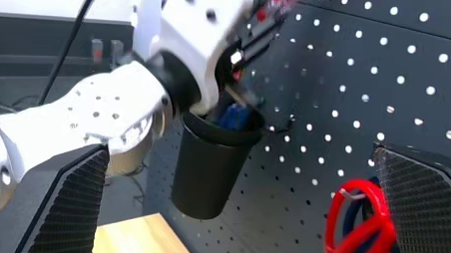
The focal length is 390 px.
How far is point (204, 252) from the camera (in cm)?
55.4
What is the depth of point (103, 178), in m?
0.10
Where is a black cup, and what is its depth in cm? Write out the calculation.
Location: (213, 153)
Edges: (179, 158), (242, 168)
Size in pixels = sqrt((242 - 179)**2 + (168 - 158)**2) = 64 px
Real size ~ 5.9 cm
Depth = focal length * real size / size in pixels = 390 * 5.9 / 64 = 36.0 cm
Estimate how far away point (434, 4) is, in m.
0.25
